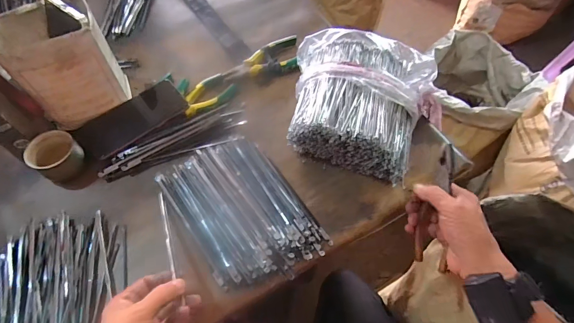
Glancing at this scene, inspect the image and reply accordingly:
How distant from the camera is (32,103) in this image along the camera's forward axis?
1.578ft

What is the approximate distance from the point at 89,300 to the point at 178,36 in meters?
0.484

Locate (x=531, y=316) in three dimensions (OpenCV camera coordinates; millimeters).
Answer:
(227, 145, 324)

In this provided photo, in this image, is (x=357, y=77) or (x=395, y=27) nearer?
(x=357, y=77)

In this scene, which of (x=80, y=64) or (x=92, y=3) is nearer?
(x=80, y=64)

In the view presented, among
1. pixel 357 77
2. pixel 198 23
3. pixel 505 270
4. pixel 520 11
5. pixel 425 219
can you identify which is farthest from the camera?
pixel 520 11

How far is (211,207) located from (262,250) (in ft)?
0.317

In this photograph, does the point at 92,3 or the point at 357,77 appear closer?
the point at 357,77

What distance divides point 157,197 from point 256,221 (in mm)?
155

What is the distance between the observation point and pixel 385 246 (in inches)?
41.72

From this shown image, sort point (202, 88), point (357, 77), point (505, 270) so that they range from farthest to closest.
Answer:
point (202, 88) > point (357, 77) > point (505, 270)

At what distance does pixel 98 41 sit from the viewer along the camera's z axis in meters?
0.469

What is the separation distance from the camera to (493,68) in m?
0.991

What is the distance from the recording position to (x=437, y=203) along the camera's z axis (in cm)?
39.6

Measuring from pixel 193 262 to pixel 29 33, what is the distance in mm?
389

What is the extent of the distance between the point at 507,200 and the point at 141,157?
1.897 feet

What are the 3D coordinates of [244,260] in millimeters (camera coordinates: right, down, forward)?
(-52, 121, 426)

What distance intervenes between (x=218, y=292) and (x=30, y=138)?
350 mm

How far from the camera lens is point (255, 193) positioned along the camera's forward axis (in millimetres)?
471

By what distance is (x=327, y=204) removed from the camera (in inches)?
19.56

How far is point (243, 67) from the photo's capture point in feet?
1.987

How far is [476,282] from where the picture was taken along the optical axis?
32.4 centimetres

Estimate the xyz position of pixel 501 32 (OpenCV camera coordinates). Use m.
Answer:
(0.996, -0.600, 1.616)
